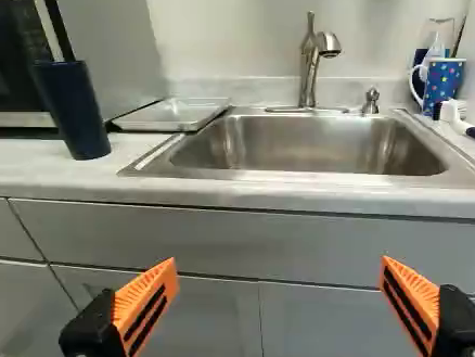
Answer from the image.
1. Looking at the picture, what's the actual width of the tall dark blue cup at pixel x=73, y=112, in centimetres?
7.6 cm
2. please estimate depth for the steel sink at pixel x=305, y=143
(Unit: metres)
0.747 m
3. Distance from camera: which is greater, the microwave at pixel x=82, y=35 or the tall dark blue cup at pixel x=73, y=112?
the microwave
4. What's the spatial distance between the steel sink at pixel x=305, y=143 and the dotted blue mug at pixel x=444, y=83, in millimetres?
372 mm
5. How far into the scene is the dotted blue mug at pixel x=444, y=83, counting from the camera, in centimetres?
62.4 cm
